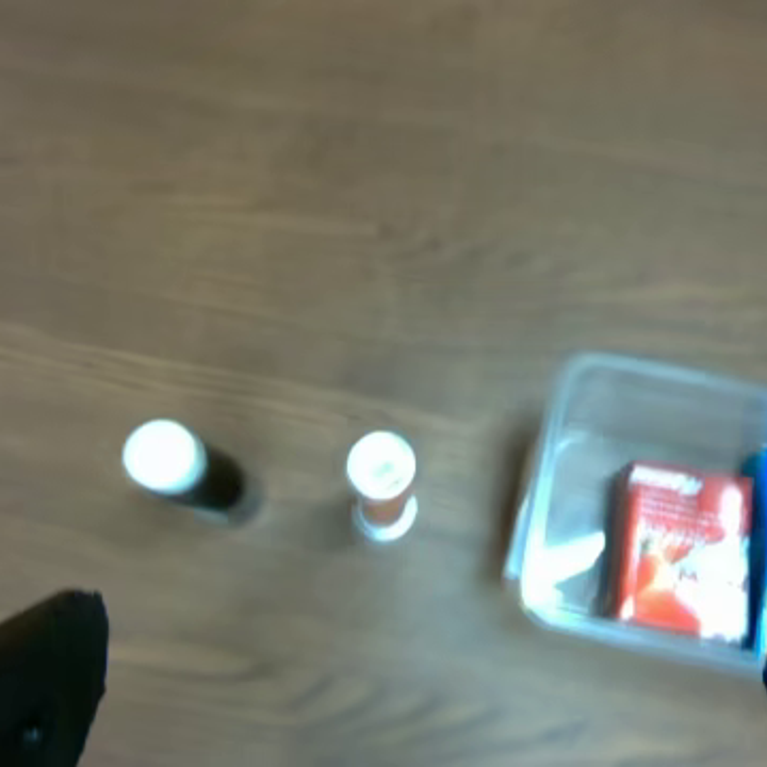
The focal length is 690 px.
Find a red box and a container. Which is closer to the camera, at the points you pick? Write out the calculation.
Red box: pixel (684, 508), depth ≈ 38.8 cm
Container: pixel (633, 412), depth ≈ 44.0 cm
Depths: 38.8 < 44.0
Closer to the camera: red box
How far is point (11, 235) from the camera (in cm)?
46.0
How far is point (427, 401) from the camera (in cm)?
43.7
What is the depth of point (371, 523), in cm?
39.9
